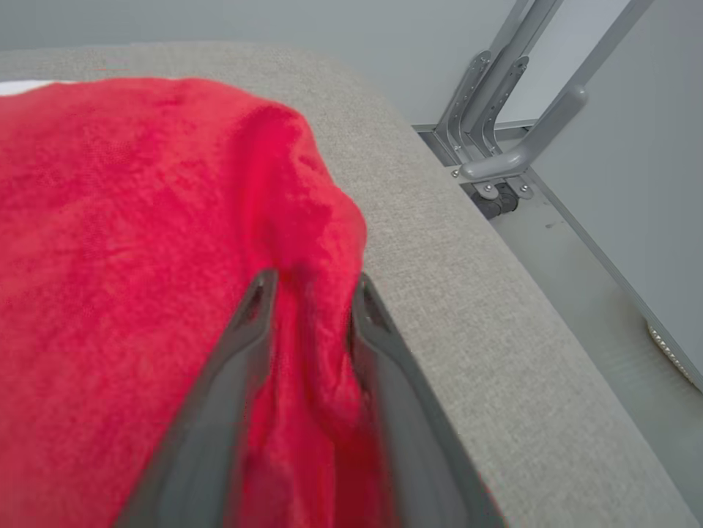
**Question:** What is the depth value of the point at (405, 212)?
**Answer:** Approx. 0.194 metres.

**Question:** Can you measure the point at (455, 264) to the point at (405, 212)?
**Answer:** Approx. 0.037 metres.

**Question:** From the camera's point of view, which is nearer: the point at (577, 387) or the point at (474, 246)?
**Answer:** The point at (577, 387).

**Question:** Compare the depth of the point at (408, 303) and the point at (324, 126). Which is farther?
**Answer:** The point at (324, 126).

**Question:** whether the point at (259, 83) is farther from the viewer than the point at (455, 264)
**Answer:** Yes.

